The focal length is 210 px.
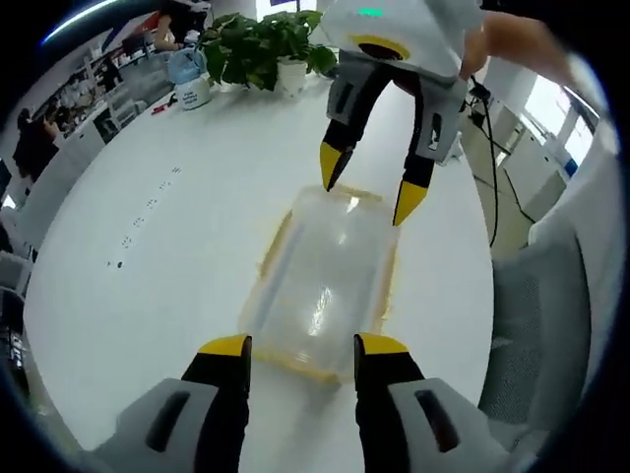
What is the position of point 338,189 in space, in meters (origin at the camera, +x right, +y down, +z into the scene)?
(0.041, -0.072, 0.303)

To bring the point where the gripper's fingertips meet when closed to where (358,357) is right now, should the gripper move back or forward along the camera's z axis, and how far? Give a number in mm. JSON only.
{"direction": "back", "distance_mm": 35}

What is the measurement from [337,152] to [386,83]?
7.4cm

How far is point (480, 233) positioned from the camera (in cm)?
27.8

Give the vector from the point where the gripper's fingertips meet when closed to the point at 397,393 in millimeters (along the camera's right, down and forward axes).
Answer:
(31, 1, -74)

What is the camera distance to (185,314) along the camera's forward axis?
0.207 m

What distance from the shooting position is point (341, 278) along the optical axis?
0.238 meters

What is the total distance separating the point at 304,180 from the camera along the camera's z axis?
313 millimetres

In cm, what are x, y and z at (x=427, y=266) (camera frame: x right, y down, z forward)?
(15.7, 3.7, 24.7)

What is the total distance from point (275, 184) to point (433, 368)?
0.335 meters

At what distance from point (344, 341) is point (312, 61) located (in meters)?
0.599

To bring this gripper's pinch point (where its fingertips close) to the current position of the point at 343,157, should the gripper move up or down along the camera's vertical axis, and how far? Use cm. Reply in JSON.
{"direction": "up", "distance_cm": 12.0}

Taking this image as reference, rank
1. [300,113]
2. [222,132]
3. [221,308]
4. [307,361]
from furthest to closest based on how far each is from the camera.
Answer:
1. [300,113]
2. [222,132]
3. [221,308]
4. [307,361]

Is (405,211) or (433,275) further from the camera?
(433,275)

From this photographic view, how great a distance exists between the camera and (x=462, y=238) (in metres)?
0.270

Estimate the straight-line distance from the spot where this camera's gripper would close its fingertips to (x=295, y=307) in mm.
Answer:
99

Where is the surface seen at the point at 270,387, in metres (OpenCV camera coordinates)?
(-0.042, 0.155, 0.174)

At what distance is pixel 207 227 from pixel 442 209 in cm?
36.9

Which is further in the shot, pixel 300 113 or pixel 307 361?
pixel 300 113

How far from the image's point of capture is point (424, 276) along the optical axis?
239 mm

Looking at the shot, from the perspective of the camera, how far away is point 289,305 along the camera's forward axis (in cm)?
22.1

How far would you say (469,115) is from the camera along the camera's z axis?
239.7 cm

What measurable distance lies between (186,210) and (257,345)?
22.5 centimetres

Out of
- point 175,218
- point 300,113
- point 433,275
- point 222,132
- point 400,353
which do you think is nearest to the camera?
point 400,353

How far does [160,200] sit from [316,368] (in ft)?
1.156

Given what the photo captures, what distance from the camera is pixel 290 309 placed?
0.717 feet

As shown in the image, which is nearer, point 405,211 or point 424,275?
point 405,211
